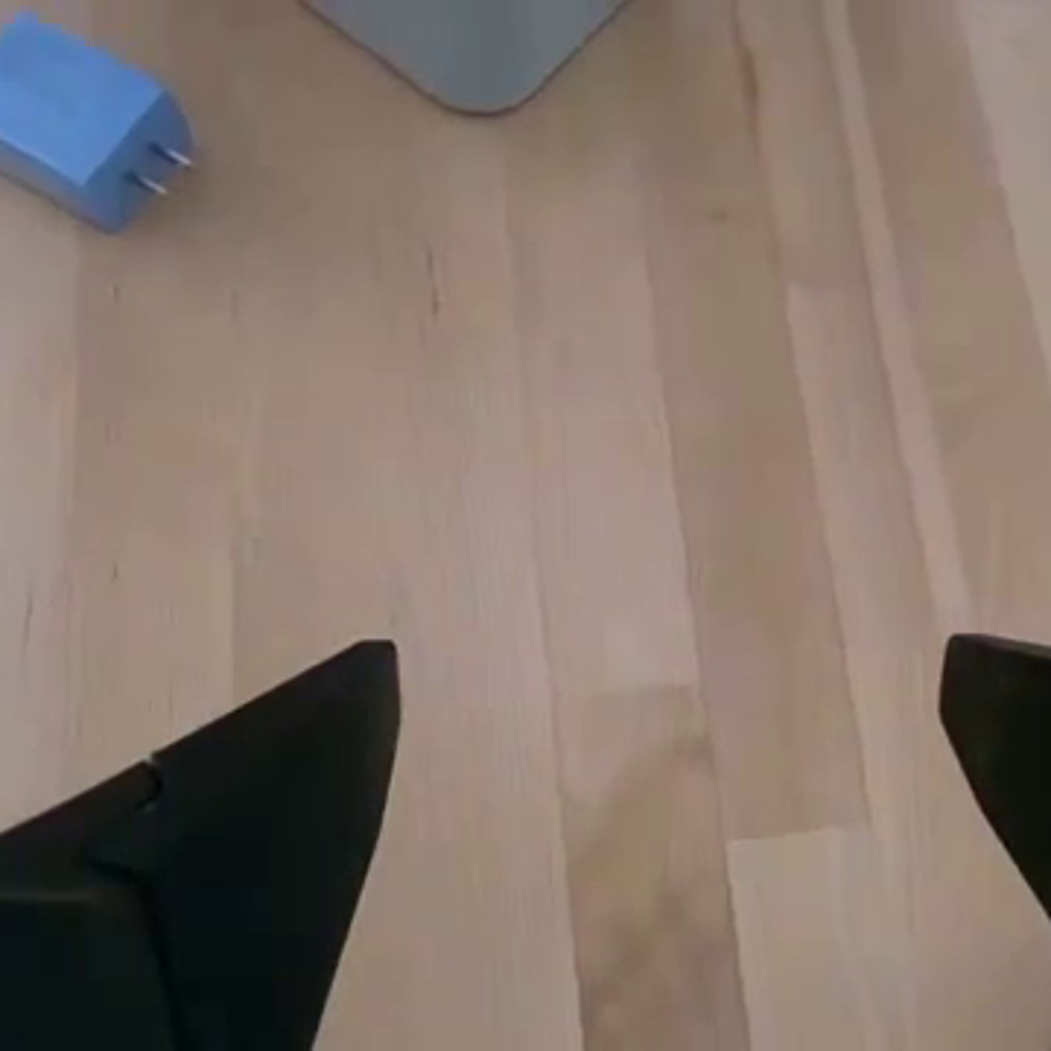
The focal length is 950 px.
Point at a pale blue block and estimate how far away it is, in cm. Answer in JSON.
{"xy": [62, 118], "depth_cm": 29.4}
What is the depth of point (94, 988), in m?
0.05
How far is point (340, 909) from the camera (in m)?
0.09
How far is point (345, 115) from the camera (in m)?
0.33
